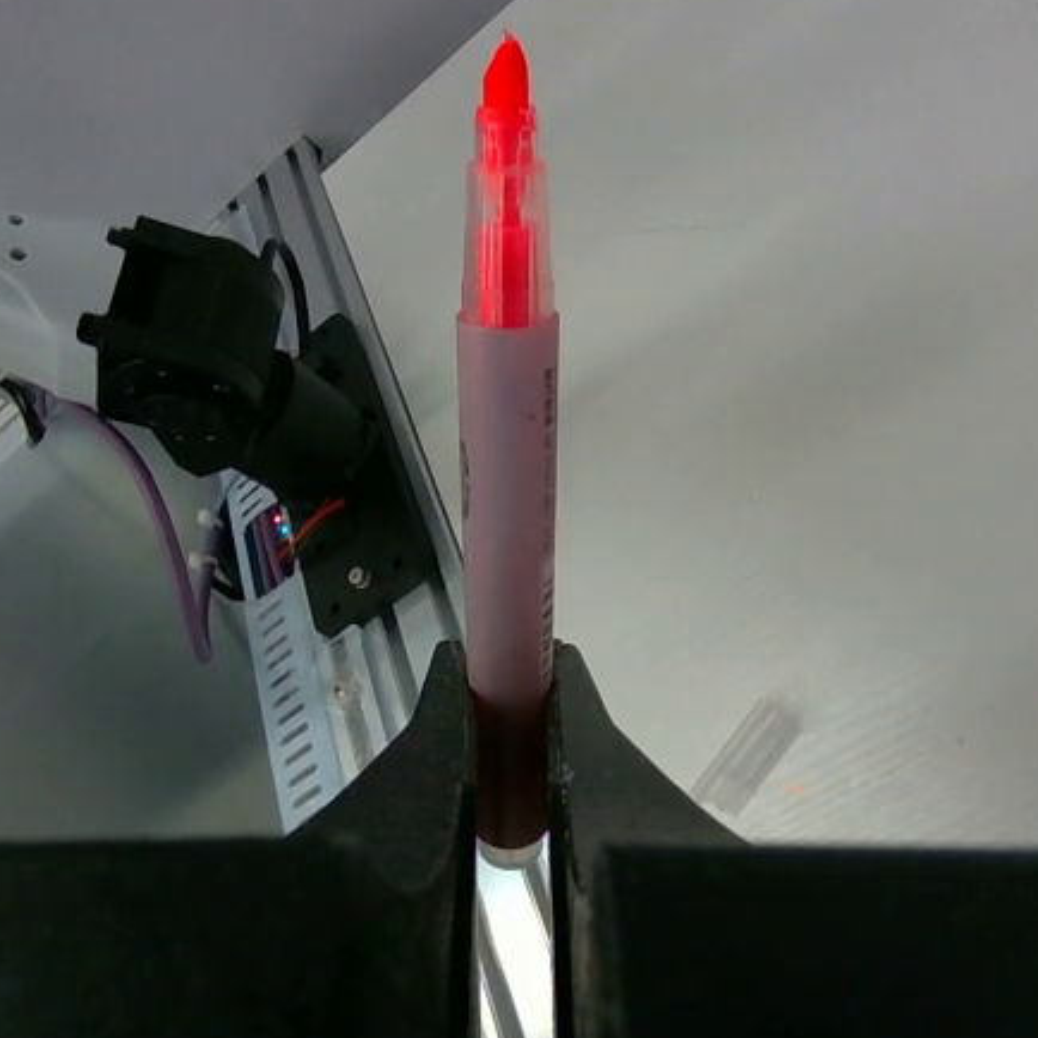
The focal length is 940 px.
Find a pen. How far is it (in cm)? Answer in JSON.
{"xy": [505, 328], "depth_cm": 9.5}
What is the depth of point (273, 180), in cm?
67.7
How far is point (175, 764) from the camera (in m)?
0.484
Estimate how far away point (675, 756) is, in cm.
33.8
